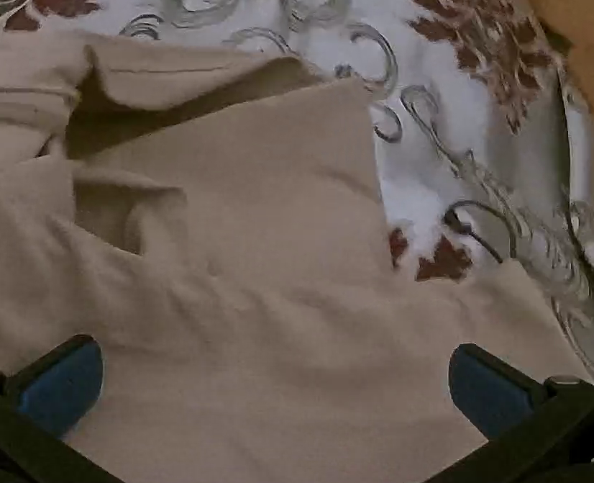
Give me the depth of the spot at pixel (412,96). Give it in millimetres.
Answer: I'd estimate 334 millimetres.
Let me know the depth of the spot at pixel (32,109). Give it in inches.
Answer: It's roughly 6.3 inches from the lens.
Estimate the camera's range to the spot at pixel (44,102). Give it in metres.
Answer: Close to 0.165 metres.
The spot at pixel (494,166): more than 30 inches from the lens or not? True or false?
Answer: False
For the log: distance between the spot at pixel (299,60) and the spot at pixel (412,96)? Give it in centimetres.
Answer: I'd say 10.6 centimetres.
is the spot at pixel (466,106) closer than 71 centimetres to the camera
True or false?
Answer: True
